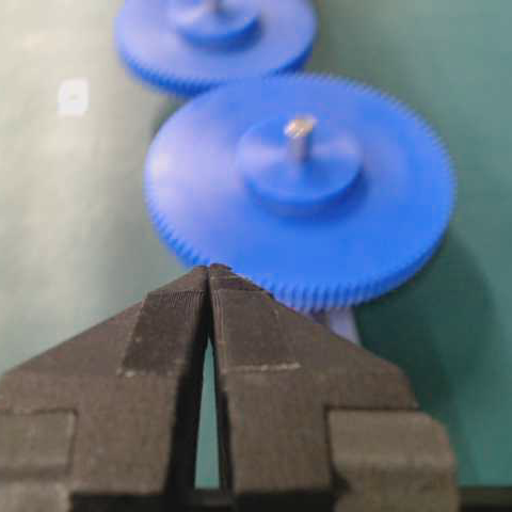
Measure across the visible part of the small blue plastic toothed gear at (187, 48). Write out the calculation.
Actual span ≈ 11.6 cm
Opposite edges: (117, 48), (310, 48)
Span in pixels = 310 - 117 = 193 px
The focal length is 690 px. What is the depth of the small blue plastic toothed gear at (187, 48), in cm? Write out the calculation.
Distance from the camera = focal length · actual span / span in pixels = 690 · 11.6 / 193 = 41.5 cm
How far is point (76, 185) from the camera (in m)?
0.42
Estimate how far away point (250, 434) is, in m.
0.08
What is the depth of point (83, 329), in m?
0.35
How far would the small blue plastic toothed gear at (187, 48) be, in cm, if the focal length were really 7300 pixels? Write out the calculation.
Distance from the camera = focal length · actual span / span in pixels = 7300 · 11.6 / 193 = 438.8 cm
